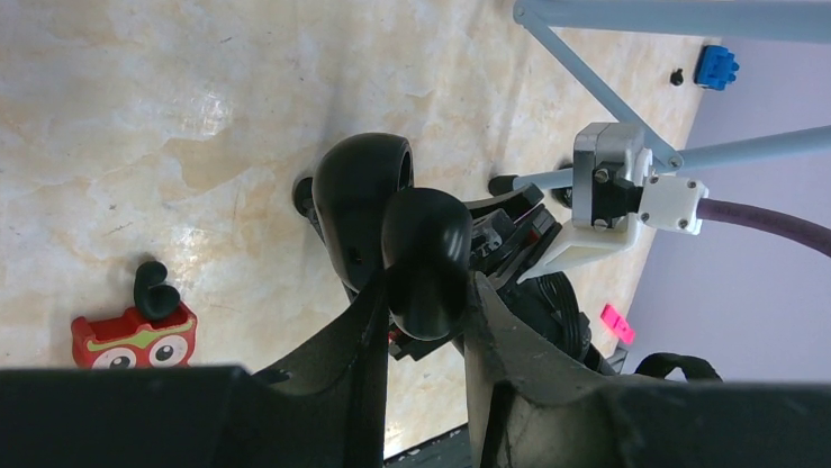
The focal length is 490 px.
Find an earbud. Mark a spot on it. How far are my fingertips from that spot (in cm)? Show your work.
Where the fingertips would meet: pixel (429, 283), depth ≈ 14.9 cm
Earbud: pixel (154, 296), depth ≈ 22.6 cm
Ahead = object depth − fingertip depth = 22.6 − 14.9 = 7.7 cm
Right of the fingertips ≈ -12.9 cm
Down from the fingertips ≈ 1.6 cm
Straight-line distance = √(ahead² + right² + down²) = √(7.7² + (-12.9)² + 1.6²) = 15.1 cm
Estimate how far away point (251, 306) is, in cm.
28.0
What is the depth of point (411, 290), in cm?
12.5
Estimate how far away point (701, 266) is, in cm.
82.0
